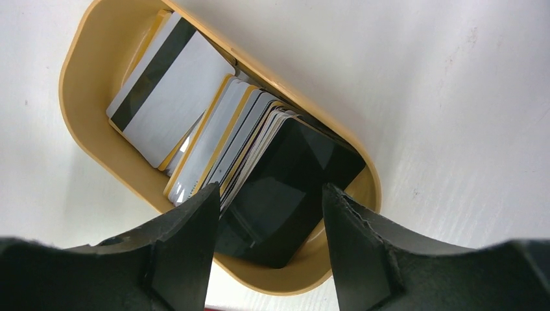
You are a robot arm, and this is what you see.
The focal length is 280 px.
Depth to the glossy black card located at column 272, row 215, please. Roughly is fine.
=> 15cm
